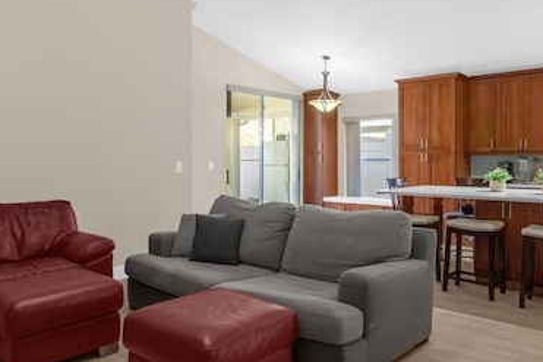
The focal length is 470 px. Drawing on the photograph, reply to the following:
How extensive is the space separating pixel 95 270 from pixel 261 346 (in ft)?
6.24

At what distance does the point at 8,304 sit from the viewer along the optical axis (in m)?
2.77

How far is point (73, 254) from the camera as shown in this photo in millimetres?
3766

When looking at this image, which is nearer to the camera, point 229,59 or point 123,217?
point 123,217

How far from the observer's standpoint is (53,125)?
458cm

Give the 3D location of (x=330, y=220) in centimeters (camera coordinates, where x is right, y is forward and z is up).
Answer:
(42, 333, -28)

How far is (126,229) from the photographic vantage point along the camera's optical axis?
17.0 feet

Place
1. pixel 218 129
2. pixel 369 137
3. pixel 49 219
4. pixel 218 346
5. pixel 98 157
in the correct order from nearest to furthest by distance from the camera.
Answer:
pixel 218 346
pixel 49 219
pixel 98 157
pixel 218 129
pixel 369 137

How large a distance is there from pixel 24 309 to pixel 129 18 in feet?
11.1

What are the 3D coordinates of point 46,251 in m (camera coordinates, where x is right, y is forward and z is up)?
(-1.81, 3.94, -0.56)

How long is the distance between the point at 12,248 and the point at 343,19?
14.2ft

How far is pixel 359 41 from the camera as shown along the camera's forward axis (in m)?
6.26

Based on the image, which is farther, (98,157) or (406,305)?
(98,157)

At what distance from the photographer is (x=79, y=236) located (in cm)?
392

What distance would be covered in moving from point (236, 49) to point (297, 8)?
186 centimetres

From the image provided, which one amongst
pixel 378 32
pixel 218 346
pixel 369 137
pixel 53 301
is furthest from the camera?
pixel 369 137

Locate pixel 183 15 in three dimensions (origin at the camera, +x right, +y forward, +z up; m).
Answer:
(-1.03, 5.53, 1.96)

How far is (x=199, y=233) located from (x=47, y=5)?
2.66 metres

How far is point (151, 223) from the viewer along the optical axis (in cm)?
539

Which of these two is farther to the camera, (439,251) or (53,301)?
(439,251)

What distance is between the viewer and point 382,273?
2.71 m

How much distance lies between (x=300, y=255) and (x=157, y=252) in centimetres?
137

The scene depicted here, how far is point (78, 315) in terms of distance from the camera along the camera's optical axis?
2.98m
